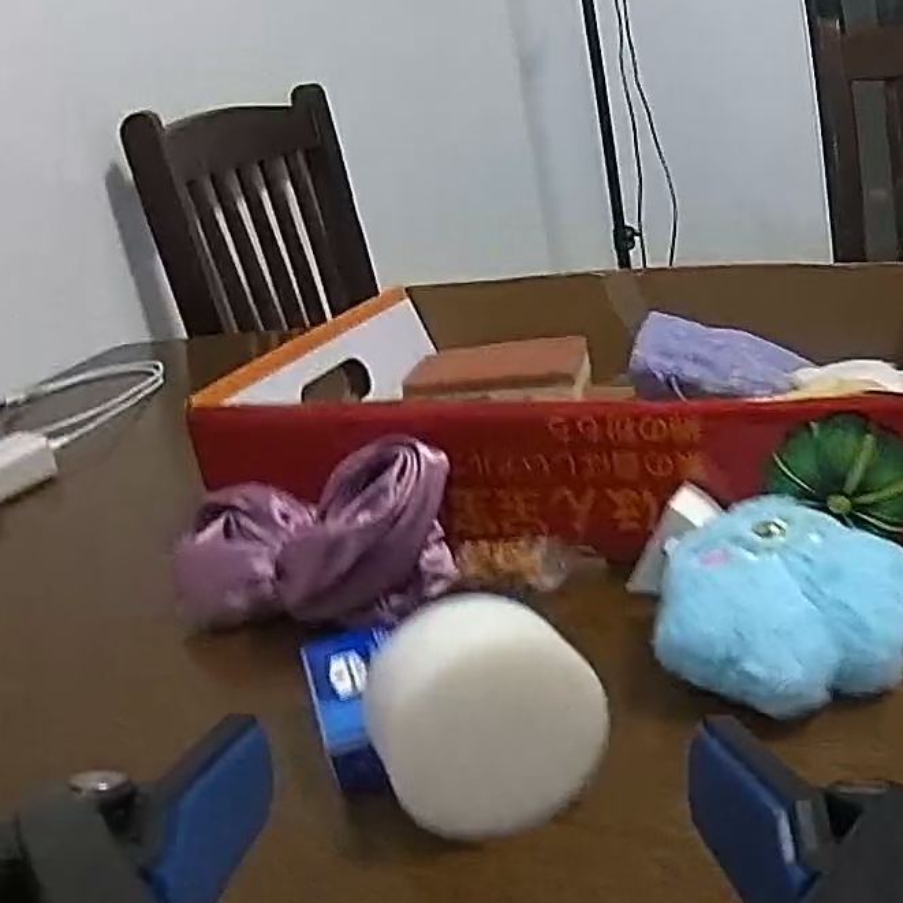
Question: In a NumPy image array indexed as img[row, col] with row 0 at the top, is the row index of the brown block at (502, 369) smaller than that of the fluffy light-blue plush toy at (795, 605)?
Options: no | yes
Answer: yes

Question: When the white foam cylinder at (488, 715) is pulled away from the fluffy light-blue plush toy at (795, 605), which side of the white foam cylinder at (488, 715) goes last, left or right?
Options: left | right
Answer: right

Question: If the image is read out row by row starting from the top, is the white foam cylinder at (488, 715) reached after the brown block at (502, 369)?
Options: yes | no
Answer: yes

Question: Hit the fluffy light-blue plush toy at (795, 605) sideways toward the nearest side edge of the frame. Which way is that, left or right?
Options: right | left
Answer: right

